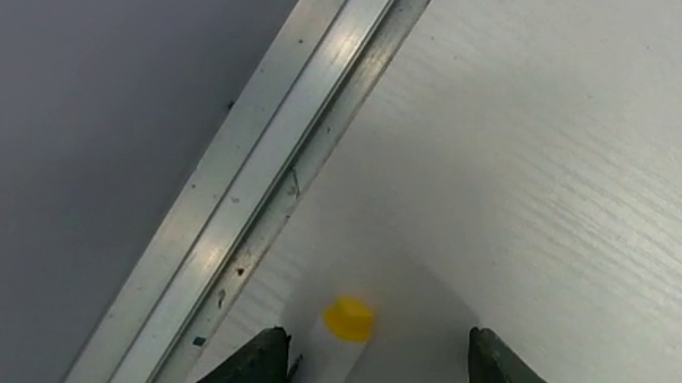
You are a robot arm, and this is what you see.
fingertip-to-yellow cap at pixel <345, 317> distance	1.2 centimetres
